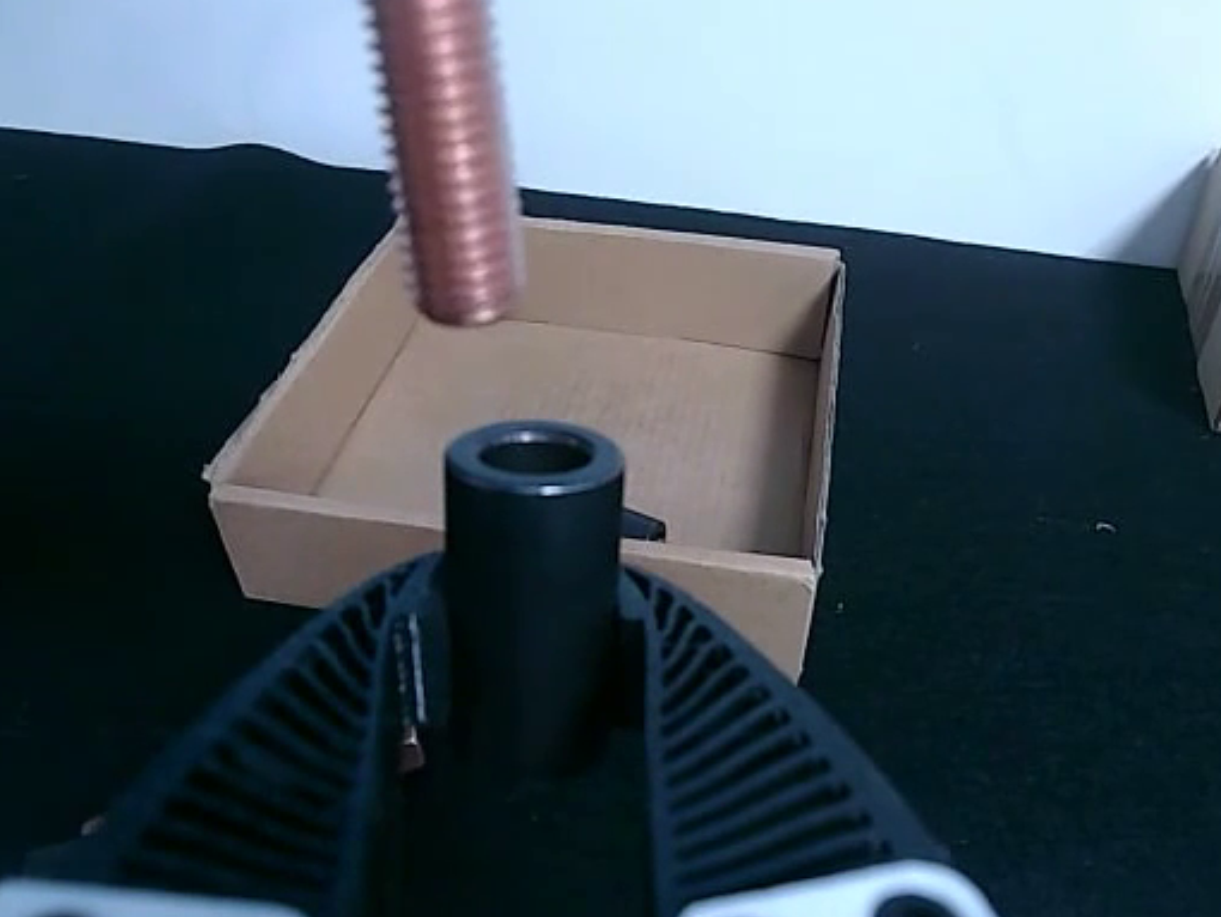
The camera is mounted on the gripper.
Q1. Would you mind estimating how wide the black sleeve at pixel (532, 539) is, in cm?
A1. ~1.9 centimetres

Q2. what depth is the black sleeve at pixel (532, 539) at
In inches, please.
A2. ~4.3 inches

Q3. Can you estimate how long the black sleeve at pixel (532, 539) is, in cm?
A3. ~3.9 centimetres

